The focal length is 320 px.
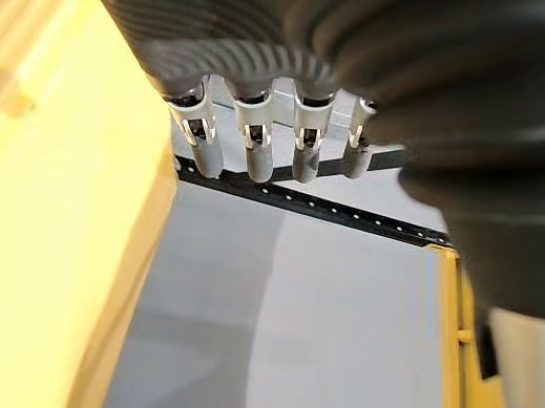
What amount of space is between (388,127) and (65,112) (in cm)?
22.9

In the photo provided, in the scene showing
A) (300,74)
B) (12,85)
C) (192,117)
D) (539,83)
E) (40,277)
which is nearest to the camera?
(539,83)

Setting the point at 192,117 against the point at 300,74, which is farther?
the point at 192,117

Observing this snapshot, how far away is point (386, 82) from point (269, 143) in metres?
0.10

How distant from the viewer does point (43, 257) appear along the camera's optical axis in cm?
22.8

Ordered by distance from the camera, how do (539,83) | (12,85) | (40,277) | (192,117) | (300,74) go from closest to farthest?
(539,83) < (300,74) < (192,117) < (12,85) < (40,277)

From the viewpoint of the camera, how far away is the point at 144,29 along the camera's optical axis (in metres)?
0.08

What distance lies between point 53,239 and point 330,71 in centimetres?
24.0

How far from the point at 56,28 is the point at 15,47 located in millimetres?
27

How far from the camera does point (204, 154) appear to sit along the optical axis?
156 mm

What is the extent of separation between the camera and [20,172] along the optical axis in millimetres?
186

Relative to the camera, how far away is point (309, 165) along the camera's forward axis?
0.542 feet

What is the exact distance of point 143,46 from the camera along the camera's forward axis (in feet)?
0.28

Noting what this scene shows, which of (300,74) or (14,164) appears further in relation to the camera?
(14,164)

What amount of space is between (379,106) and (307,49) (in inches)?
0.76

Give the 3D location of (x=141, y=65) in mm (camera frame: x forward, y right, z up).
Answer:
(92, -36, 38)

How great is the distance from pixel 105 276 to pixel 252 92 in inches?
13.24

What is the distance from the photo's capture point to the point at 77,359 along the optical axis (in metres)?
0.34

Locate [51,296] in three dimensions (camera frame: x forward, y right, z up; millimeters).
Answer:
(252, -174, -74)

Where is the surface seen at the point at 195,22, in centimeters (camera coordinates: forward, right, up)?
(7.5, -1.7, 4.0)

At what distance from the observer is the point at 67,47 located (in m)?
0.21

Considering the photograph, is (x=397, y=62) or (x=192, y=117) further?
(x=192, y=117)

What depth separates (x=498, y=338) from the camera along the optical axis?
57 millimetres
